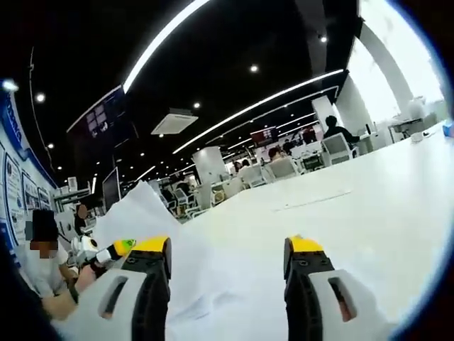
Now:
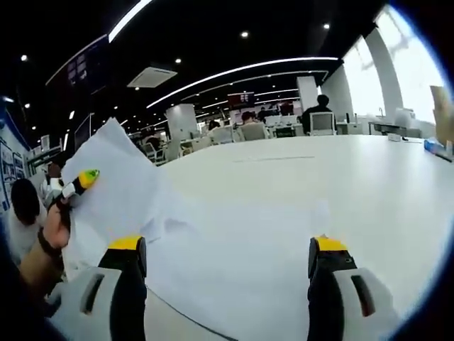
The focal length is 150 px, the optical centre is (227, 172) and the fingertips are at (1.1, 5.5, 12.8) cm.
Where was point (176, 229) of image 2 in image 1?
[224, 304]
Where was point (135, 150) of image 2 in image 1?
[166, 215]
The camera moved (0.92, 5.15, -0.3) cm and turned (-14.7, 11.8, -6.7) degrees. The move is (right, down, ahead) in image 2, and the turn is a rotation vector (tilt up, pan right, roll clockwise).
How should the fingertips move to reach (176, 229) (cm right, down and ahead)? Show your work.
Same point in image 1: (224, 304)
Lens distortion: too large to triangulate
Depth by eye ≈ 20.2 cm
Right of the camera ≈ -7.4 cm
Down from the camera ≈ 8.5 cm
Offset = (right, down, depth) − fingertips = (-7.4, 8.5, 20.2) − (1.1, 5.5, 12.8) = (-8.5, 3.0, 7.4) cm
Between the fingers? no
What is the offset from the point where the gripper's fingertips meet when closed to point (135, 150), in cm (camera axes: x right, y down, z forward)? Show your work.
Same point in image 1: (166, 215)
Lens distortion: too large to triangulate
Depth by eye ≈ 25.9 cm
Right of the camera ≈ -18.6 cm
Down from the camera ≈ -4.3 cm
Offset = (right, down, depth) − fingertips = (-18.6, -4.3, 25.9) − (1.1, 5.5, 12.8) = (-19.7, -9.8, 13.1) cm
Between the fingers? no
